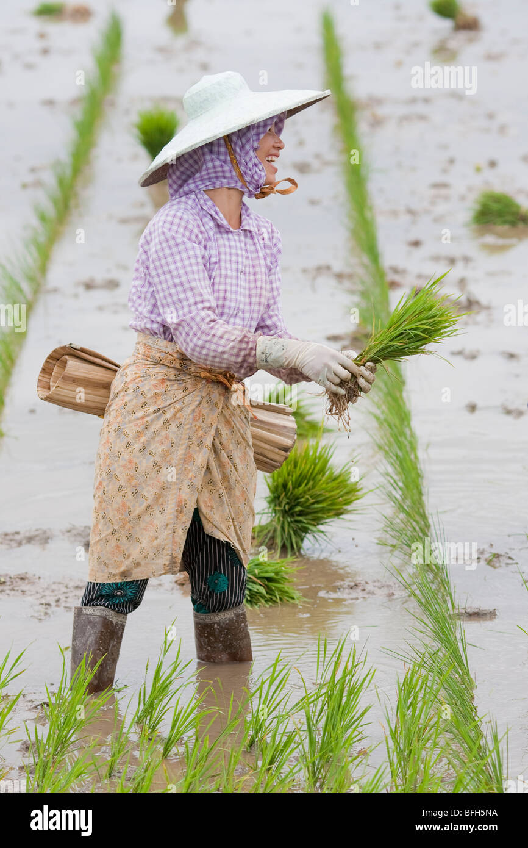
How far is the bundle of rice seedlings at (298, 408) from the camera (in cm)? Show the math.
Endpoints: (274, 384), (320, 437)
True size ≈ 28.7 cm
Size in the image = √((320 - 274)² + (437 - 384)²) = 70 px
Focal length ≈ 2390 px
Distance = focal length × true size / size in the image = 2390 × 28.7 / 70 = 979.9 cm
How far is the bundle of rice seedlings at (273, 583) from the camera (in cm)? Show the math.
Endpoints: (245, 597), (301, 597)
True size ≈ 16.7 cm
Size in the image = 301 - 245 = 56 px
Distance = focal length × true size / size in the image = 2390 × 16.7 / 56 = 712.7 cm
